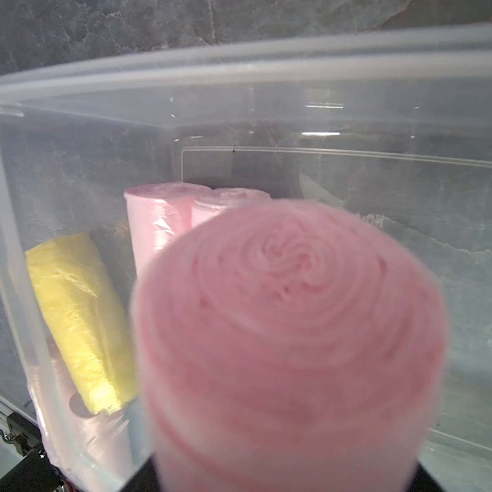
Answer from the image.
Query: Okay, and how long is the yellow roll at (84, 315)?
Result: I'd say 134 mm.
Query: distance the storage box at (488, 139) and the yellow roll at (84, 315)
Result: Estimated: 277 mm.
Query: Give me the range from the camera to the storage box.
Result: 124 mm, roughly.
